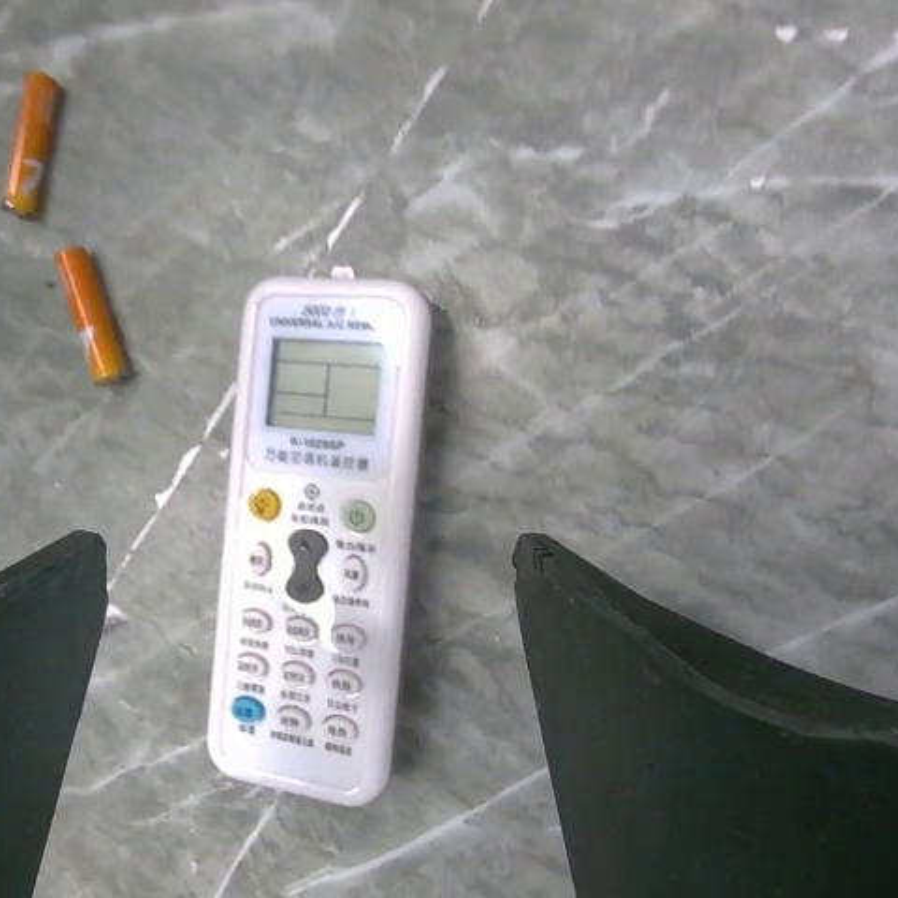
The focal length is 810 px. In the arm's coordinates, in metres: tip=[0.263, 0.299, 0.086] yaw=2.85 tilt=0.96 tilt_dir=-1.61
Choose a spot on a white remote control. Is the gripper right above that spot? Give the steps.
White remote control: at (335, 345)
Going straight down, the gripper lands at: (386, 531)
Error right in the image ~ -0.013 m
Error up in the image ~ 0.046 m
Image right, in the arm's axes = (cos(yaw), sin(yaw)) = (cos(2.85), sin(2.85)) = (-0.958, 0.287)
Image up, in the arm's axes = (-sin(yaw), cos(yaw)) = (-0.287, -0.958)
Move = error right * image right + error up * image up = -0.013 * (-0.958, 0.287) + 0.046 * (-0.287, -0.958) = (-0.001, -0.048) m
Target = tip + move = (0.263, 0.299) + (-0.001, -0.048) = (0.262, 0.251) m
Length of the move = sqrt((-0.001)**2 + (-0.048)**2) = 0.048 m
Lined up (within 0.02 m)? 0.048 >= 0.02, so no
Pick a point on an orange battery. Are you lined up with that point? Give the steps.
Orange battery: at (43, 92)
Going straight down, the gripper lands at: (386, 531)
Error right in the image ~ -0.112 m
Error up in the image ~ 0.132 m
Image right, in the arm's axes = (cos(yaw), sin(yaw)) = (cos(2.85), sin(2.85)) = (-0.958, 0.287)
Image up, in the arm's axes = (-sin(yaw), cos(yaw)) = (-0.287, -0.958)
Move = error right * image right + error up * image up = -0.112 * (-0.958, 0.287) + 0.132 * (-0.287, -0.958) = (0.069, -0.159) m
Target = tip + move = (0.263, 0.299) + (0.069, -0.159) = (0.332, 0.140) m
Length of the move = sqrt(0.069**2 + (-0.159)**2) = 0.173 m
Lined up (within 0.02 m)? 0.173 >= 0.02, so no
